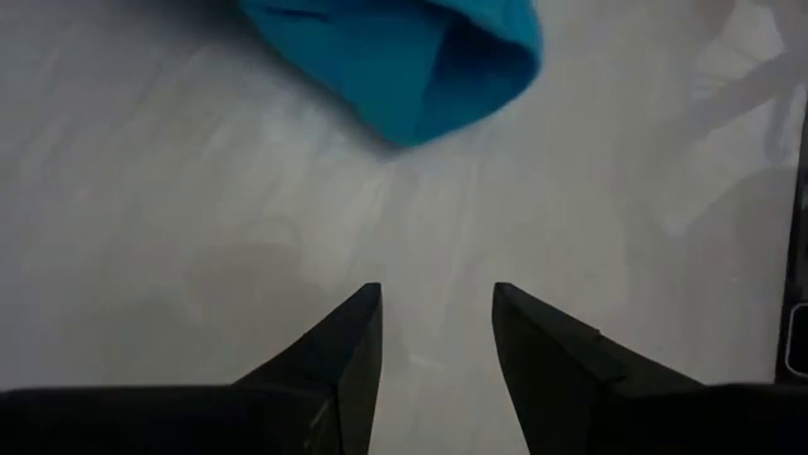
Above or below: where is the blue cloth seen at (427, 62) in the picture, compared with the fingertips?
Above.
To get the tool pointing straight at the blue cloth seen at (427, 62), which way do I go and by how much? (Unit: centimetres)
Left by 0.3 cm, then up by 6.2 cm.
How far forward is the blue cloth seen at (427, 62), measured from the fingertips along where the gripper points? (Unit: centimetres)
6.6 cm.
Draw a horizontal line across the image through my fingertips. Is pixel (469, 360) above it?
No.
